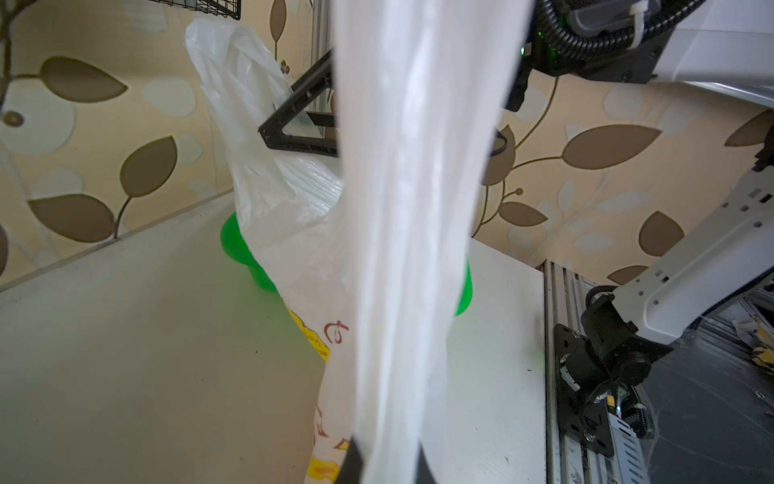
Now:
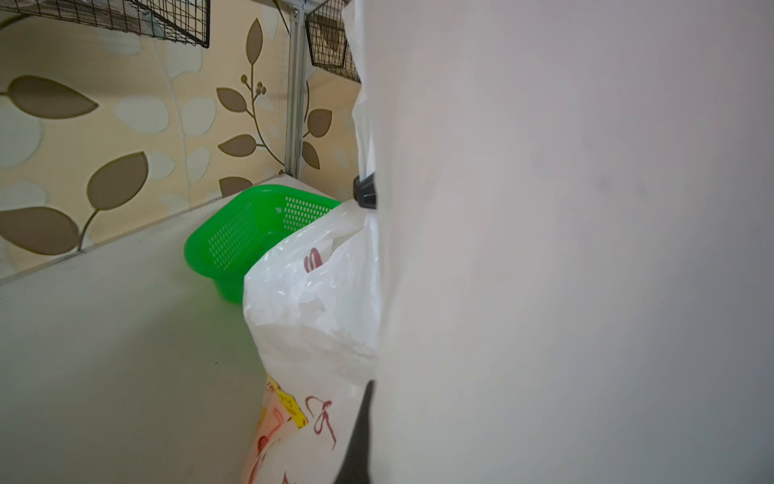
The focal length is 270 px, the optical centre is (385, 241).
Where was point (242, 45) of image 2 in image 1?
[267, 19]
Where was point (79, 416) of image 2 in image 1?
[130, 403]
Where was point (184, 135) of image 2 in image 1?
[210, 118]
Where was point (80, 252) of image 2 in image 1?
[116, 239]
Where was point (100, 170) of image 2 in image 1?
[131, 155]
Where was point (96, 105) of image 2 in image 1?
[125, 88]
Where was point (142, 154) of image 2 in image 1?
[170, 138]
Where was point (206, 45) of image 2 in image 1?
[237, 16]
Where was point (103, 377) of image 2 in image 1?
[149, 365]
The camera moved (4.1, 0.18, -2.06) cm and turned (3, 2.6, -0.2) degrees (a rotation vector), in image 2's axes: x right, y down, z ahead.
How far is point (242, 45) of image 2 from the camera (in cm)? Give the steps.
Same point in image 1: (267, 19)
Lens distortion: small, but non-square pixels can throw off triangulation
Depth by eye ≈ 57.5 cm
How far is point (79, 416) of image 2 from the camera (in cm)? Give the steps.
Same point in image 1: (130, 403)
Lens distortion: small, but non-square pixels can throw off triangulation
Depth by eye ≈ 29.1 cm
